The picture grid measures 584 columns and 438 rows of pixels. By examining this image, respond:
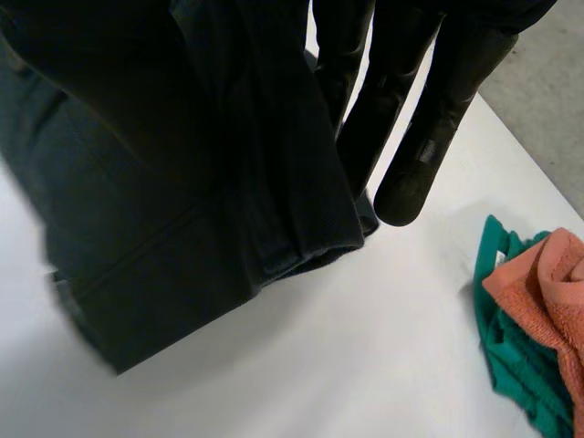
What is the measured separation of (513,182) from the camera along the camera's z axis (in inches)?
20.53

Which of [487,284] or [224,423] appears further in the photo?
[487,284]

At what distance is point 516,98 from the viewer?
0.607 meters

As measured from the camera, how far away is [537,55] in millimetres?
570

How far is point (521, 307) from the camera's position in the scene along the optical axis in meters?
0.275

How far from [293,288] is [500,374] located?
0.195 meters

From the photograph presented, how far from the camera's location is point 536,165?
0.611m

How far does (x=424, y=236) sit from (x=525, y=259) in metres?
0.086

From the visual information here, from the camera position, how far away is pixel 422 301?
306 millimetres

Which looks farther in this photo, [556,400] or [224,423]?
[556,400]

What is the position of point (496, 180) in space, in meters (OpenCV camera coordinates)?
(0.289, -0.050, 0.496)

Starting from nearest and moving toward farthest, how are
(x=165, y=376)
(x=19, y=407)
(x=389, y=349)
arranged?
(x=19, y=407)
(x=165, y=376)
(x=389, y=349)

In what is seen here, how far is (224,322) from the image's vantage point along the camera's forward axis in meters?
0.216

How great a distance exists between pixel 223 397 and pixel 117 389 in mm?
54

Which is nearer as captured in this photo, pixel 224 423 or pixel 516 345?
pixel 224 423

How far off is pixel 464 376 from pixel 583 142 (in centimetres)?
49.4

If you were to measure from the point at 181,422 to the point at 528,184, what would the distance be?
22.97 inches

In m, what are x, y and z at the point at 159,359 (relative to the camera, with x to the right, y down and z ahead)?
(-0.069, 0.076, 0.189)

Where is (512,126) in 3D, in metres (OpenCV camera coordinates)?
(0.392, -0.158, 0.625)

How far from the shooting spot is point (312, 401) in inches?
8.62

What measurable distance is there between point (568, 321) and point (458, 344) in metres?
0.081

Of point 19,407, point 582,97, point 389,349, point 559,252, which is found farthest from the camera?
point 582,97

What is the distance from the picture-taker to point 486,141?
0.547 meters
